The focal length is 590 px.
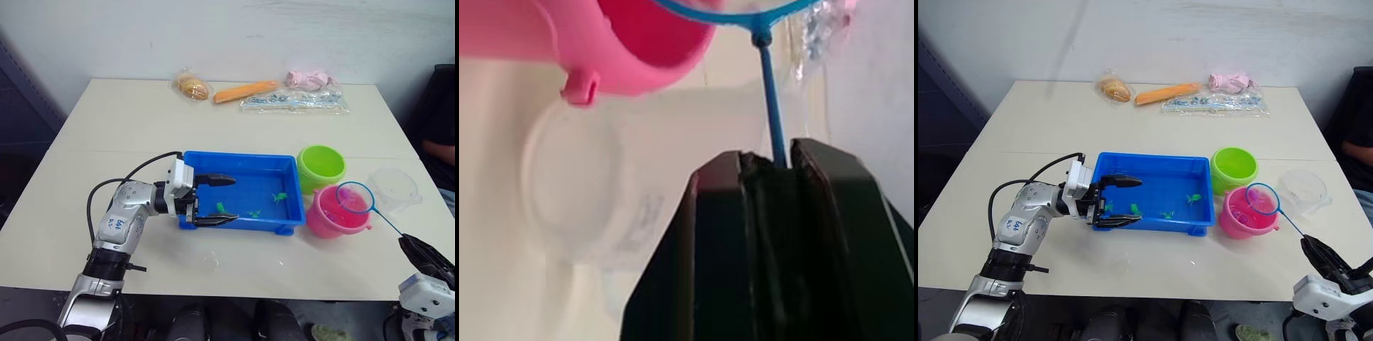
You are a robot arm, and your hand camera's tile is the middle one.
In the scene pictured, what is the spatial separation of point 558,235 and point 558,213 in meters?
0.01

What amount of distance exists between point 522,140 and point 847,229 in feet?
0.69

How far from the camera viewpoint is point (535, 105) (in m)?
0.26

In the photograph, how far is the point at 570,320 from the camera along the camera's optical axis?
0.30 m

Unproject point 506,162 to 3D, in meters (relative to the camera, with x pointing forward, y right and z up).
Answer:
(0.250, -0.075, 0.004)

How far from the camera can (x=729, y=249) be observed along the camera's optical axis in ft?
0.22

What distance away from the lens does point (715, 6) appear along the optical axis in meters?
0.17

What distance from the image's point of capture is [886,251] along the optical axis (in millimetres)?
63

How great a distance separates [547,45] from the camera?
0.17 meters

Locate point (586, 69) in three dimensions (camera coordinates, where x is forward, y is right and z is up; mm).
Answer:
(170, -29, 30)

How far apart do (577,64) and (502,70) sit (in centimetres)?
8.4

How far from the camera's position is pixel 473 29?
0.577 ft

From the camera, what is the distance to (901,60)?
673 millimetres

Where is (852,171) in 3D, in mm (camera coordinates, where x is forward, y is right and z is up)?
(73, 21, 0)

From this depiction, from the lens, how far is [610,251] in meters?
0.28
